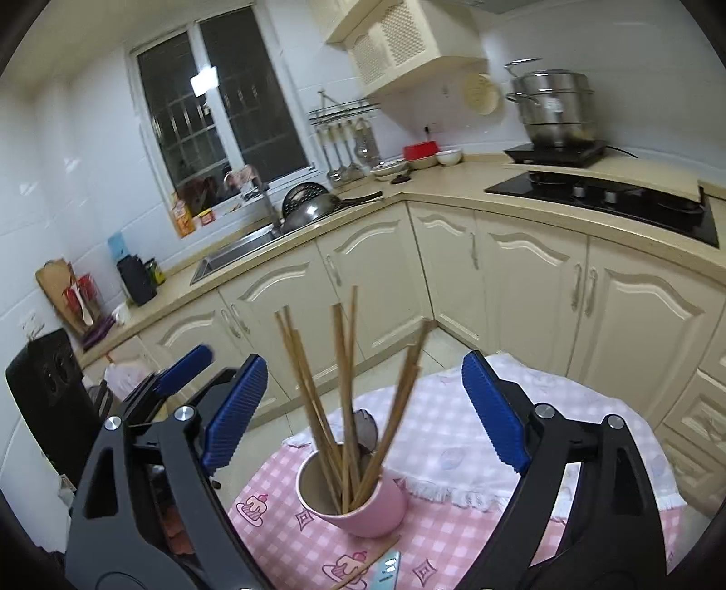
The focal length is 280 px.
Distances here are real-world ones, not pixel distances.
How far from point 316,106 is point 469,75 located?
0.883m

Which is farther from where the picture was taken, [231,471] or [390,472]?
[231,471]

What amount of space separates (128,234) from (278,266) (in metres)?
1.002

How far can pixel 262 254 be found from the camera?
1004mm

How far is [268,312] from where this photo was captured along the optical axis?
3.553 feet

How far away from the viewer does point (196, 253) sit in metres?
1.383

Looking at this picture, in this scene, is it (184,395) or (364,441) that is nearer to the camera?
(364,441)

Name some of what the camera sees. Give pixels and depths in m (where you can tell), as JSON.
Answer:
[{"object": "white towel", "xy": [477, 436], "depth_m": 0.286}, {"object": "pink cup", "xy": [380, 510], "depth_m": 0.182}, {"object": "pink checked tablecloth", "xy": [454, 536]}]

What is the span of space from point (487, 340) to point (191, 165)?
1814mm

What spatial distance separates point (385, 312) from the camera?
4.388 feet

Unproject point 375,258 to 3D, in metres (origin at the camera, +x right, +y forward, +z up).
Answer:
(0.042, 1.221, 0.092)

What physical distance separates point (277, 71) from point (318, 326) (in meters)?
1.510

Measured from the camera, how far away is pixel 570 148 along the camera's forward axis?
0.593 meters

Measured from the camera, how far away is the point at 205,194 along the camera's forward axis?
4.606 ft

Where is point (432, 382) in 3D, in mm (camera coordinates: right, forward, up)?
(99, 387, -152)

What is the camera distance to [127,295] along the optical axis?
3.702 feet

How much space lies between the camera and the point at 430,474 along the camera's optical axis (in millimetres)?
262

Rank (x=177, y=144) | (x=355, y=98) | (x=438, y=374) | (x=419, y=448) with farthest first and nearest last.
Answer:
(x=355, y=98) → (x=177, y=144) → (x=438, y=374) → (x=419, y=448)
